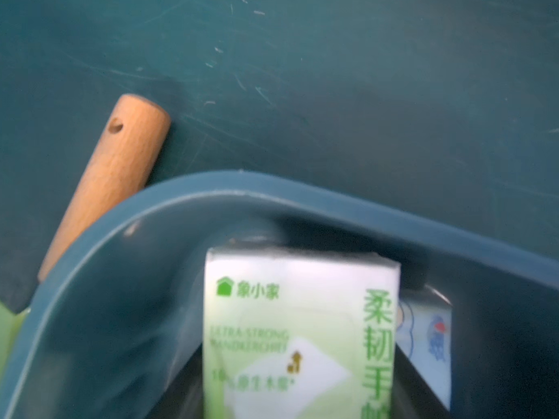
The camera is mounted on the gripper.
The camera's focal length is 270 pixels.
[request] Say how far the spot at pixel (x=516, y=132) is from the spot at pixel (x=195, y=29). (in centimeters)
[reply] about 16.6 cm
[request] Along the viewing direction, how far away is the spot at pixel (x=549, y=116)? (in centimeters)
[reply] about 12.8 cm
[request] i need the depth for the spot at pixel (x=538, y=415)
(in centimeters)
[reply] about 10.0 cm
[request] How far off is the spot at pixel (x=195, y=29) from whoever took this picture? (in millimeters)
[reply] about 139 mm
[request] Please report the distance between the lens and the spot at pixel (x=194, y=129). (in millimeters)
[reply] about 135 mm
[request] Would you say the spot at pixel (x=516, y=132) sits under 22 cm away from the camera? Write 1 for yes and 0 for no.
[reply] 1
